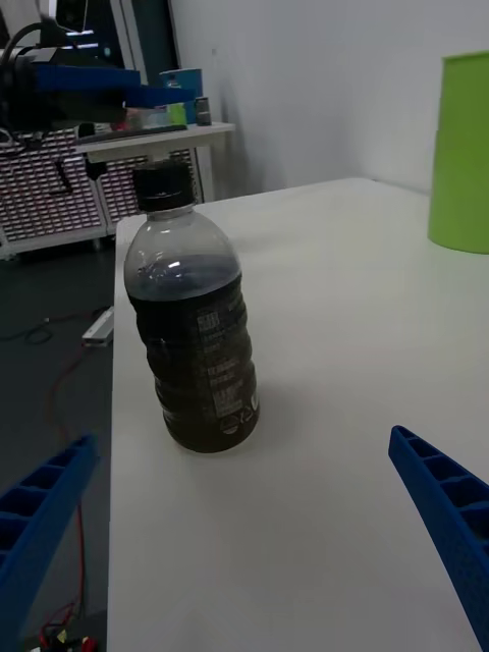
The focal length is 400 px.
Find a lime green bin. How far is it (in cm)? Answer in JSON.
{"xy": [463, 153], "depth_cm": 48.3}
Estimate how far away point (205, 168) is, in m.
3.16
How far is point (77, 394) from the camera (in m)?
1.78
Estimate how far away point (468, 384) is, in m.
0.30
